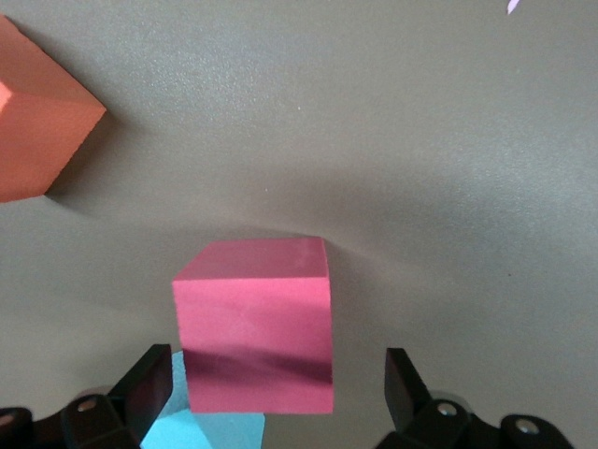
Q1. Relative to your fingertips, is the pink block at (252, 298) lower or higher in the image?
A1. Higher

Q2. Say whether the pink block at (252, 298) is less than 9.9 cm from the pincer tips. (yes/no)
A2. Yes

